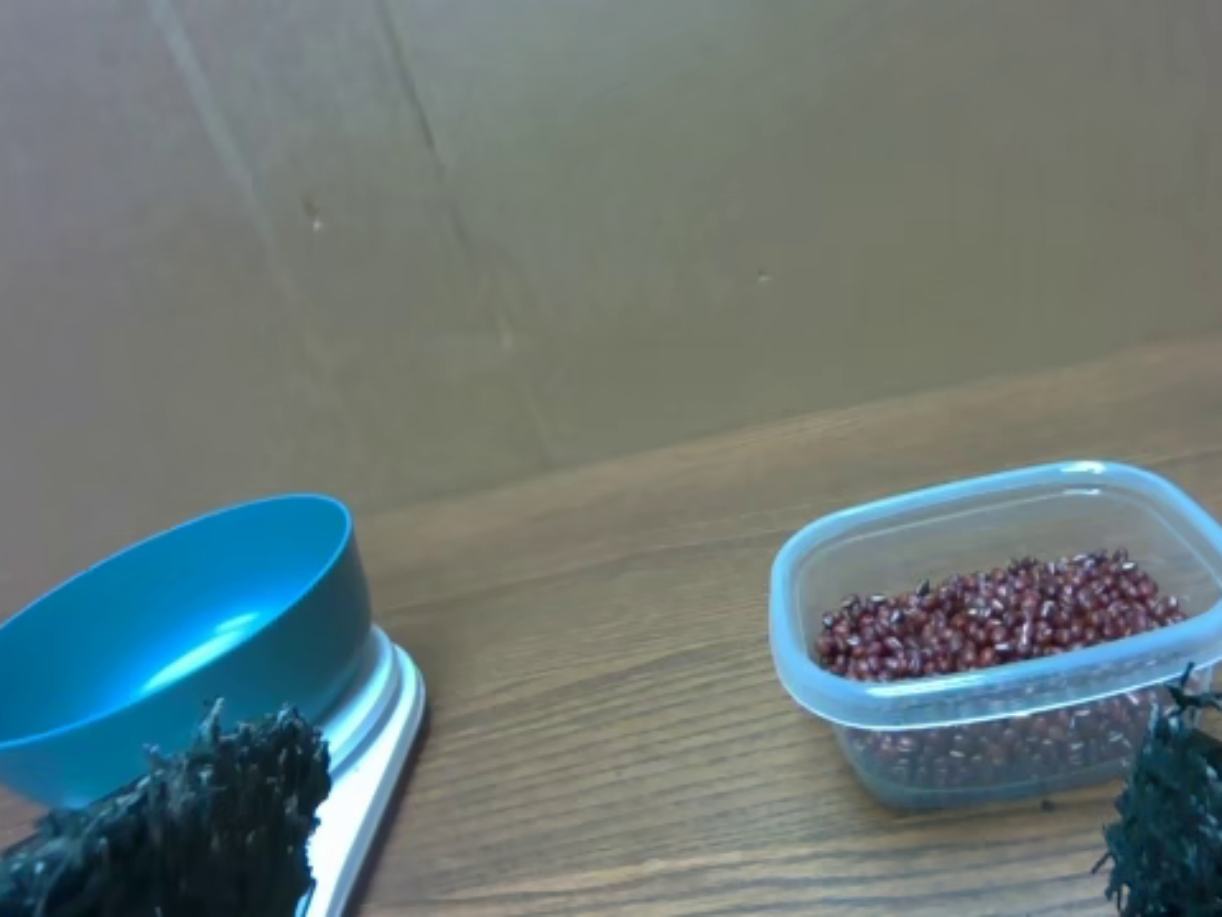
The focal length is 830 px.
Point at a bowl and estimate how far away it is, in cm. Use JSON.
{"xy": [1027, 727], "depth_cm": 26.1}
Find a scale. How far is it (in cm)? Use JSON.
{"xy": [375, 714], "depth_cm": 36.7}
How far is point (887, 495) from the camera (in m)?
0.50
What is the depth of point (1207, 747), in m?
0.09
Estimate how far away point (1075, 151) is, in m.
0.55
